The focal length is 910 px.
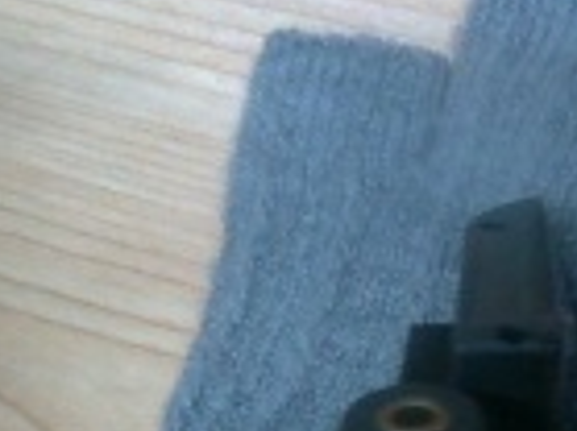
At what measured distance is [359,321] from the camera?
0.10 metres

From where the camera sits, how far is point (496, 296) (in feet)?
0.26

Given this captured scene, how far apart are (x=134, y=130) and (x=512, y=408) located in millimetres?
103

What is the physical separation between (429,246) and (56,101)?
0.295ft

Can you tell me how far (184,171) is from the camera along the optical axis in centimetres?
15.2

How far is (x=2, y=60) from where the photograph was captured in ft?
0.59

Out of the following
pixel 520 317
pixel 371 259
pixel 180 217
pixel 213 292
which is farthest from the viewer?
pixel 180 217

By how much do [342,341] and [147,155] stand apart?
65mm

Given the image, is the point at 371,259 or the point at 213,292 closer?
the point at 371,259

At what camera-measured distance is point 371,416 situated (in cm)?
6.8

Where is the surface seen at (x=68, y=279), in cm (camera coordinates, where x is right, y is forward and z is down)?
(-3.3, 15.1, 1.0)

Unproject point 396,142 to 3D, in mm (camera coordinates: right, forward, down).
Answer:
(14, 113, -9)

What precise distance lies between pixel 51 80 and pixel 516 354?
0.12 meters

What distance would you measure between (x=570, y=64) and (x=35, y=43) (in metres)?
0.11

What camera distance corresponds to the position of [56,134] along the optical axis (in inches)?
6.55

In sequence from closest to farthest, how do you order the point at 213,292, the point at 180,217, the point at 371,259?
the point at 371,259, the point at 213,292, the point at 180,217

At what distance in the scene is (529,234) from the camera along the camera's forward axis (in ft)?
0.30

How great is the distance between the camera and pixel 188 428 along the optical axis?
0.11 meters

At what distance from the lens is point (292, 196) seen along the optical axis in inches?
4.54

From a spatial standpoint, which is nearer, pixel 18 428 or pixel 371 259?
pixel 371 259

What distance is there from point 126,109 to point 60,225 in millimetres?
22

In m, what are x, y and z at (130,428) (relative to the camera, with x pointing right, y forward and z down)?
(-0.021, 0.135, 0.030)

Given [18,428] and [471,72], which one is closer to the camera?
[471,72]
